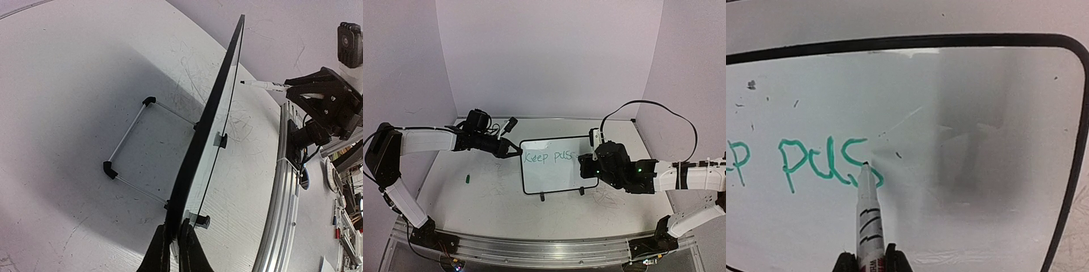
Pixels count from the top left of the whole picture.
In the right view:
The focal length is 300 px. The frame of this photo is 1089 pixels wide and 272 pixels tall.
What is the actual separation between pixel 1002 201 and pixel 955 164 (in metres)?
0.037

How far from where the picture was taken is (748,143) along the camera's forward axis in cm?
17.2

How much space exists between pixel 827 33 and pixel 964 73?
0.393 metres

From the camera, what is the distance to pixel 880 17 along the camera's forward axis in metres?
0.469

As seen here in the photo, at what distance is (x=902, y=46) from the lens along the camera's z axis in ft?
0.440

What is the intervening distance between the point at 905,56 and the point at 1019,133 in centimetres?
6.8

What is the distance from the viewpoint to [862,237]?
0.102 metres

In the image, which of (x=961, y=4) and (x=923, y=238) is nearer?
(x=923, y=238)

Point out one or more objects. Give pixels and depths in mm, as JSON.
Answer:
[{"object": "white marker", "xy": [870, 213], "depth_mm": 113}]

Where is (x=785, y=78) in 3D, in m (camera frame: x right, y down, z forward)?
(-0.065, -0.030, 0.149)

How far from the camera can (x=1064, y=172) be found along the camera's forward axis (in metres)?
0.150

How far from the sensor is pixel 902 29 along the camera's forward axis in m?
0.443

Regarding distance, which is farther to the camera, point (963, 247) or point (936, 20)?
point (936, 20)

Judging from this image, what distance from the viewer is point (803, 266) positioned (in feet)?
0.715

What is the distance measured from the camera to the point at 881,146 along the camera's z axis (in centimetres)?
15.9

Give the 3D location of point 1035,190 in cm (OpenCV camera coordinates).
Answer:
(7.2, 3.1, 15.7)

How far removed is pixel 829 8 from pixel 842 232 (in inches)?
17.87

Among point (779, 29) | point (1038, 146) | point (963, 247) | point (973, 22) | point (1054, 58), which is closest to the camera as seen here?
point (1054, 58)
